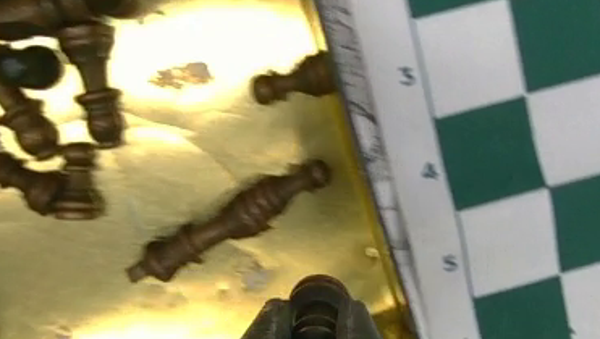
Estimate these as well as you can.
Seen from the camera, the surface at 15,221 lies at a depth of twenty-six centimetres.
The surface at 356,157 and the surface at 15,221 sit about thirteen centimetres from each other.
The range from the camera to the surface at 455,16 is twenty-six centimetres.
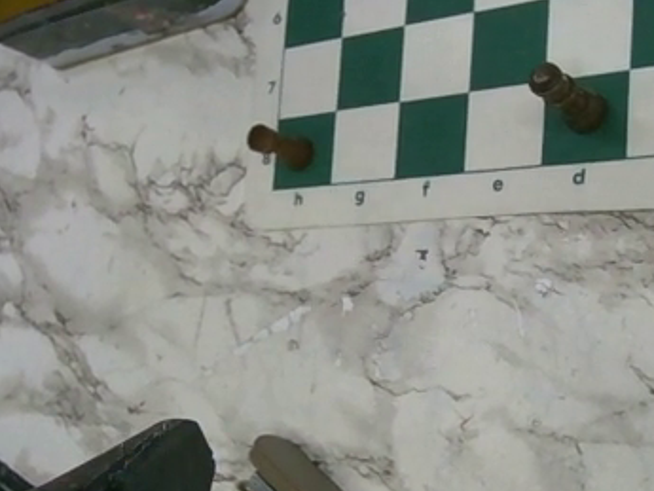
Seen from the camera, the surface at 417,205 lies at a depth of thirty-eight centimetres.
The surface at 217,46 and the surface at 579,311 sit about twenty-six centimetres from each other.
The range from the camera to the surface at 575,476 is thirty-one centimetres.
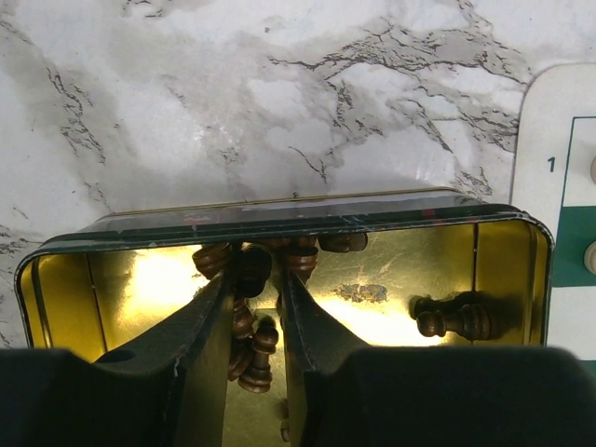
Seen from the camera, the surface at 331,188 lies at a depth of seventeen centimetres.
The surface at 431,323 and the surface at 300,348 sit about eleven centimetres from each other.
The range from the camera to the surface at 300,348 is eight centimetres.
